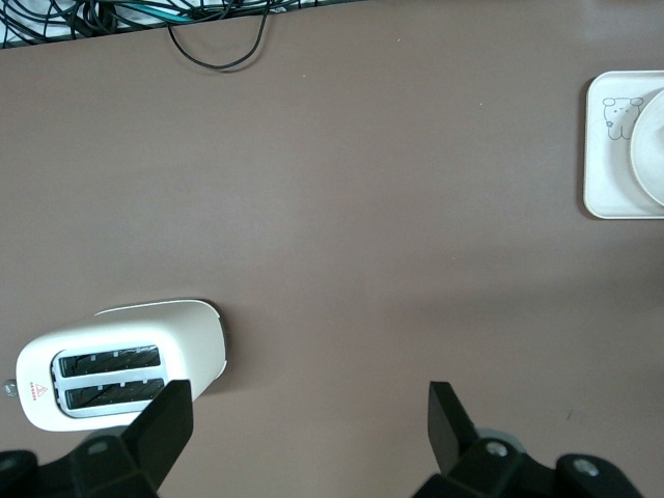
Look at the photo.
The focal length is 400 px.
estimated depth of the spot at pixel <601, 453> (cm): 64.1
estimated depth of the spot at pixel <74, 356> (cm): 51.3
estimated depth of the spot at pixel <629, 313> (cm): 62.9
